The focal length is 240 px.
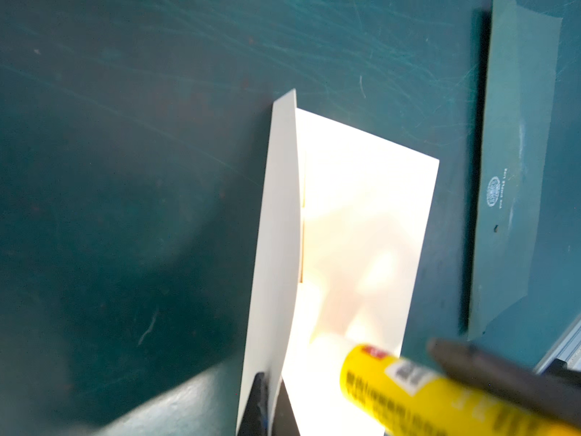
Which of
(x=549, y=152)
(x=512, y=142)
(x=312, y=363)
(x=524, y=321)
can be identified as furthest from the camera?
(x=524, y=321)

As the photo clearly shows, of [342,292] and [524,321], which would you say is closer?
[342,292]

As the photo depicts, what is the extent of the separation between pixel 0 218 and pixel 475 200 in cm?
25.0

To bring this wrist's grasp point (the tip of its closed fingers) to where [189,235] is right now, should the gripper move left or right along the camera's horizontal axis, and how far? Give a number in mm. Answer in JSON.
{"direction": "left", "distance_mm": 29}

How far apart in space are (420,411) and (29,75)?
0.149 m

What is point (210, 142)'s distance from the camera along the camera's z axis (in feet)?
0.292

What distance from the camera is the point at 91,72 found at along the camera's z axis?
0.069m

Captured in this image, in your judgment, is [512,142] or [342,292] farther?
[512,142]

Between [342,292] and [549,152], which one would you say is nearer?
[342,292]

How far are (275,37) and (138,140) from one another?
0.063 m

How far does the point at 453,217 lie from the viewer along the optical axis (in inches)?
6.99

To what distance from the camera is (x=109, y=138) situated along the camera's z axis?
0.073 meters

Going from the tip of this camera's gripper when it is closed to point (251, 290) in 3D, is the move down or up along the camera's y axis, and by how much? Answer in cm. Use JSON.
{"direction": "up", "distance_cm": 2.6}

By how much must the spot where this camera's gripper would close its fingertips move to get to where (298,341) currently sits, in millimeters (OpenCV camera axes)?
(12, 3, 29)

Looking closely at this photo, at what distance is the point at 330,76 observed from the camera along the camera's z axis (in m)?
0.113

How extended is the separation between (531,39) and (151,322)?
28.8 cm

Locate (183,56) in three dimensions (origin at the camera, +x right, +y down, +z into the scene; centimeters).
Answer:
(-3.6, -5.0, 8.2)

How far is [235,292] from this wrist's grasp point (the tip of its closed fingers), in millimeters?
31

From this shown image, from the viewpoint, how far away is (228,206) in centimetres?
9.5

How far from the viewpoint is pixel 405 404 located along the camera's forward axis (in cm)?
8.3

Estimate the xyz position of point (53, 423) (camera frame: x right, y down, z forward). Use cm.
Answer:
(-8.0, 6.5, 7.1)

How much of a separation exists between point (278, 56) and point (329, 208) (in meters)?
0.064

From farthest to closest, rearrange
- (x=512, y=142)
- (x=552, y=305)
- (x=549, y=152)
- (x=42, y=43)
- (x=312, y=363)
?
(x=552, y=305) → (x=549, y=152) → (x=512, y=142) → (x=312, y=363) → (x=42, y=43)

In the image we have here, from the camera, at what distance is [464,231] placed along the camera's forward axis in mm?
189

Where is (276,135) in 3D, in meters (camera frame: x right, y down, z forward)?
(-0.006, -0.029, 0.096)

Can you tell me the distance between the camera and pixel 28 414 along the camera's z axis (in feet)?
0.222

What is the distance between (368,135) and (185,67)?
88 mm
